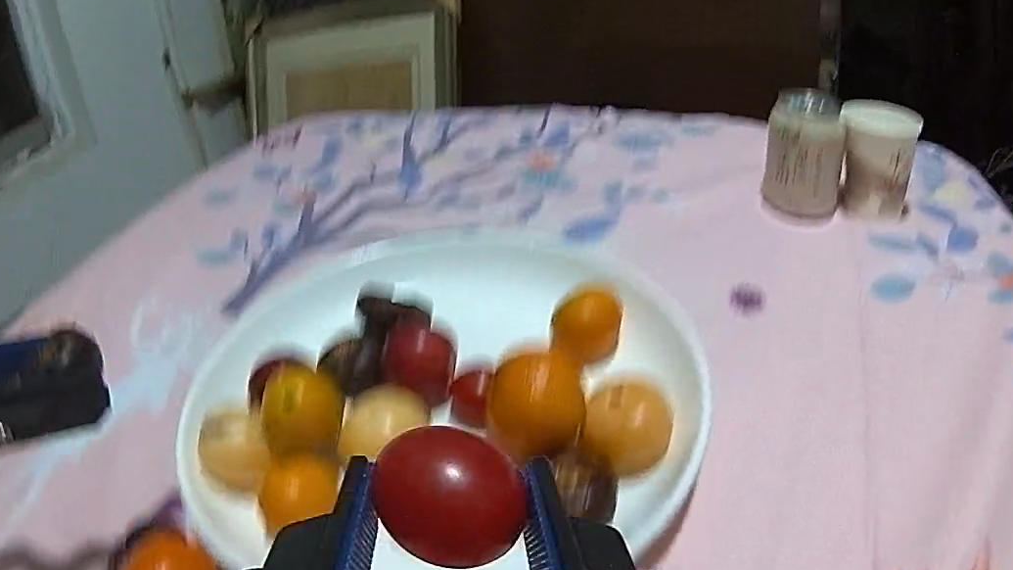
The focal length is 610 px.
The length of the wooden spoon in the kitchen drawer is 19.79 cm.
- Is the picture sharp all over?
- No, much of it is blurry, including the fruit on the plate.
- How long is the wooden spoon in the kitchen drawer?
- 19.79 cm
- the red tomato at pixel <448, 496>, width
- 0.03 m.
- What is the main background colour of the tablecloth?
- Light pink
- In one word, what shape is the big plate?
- Round
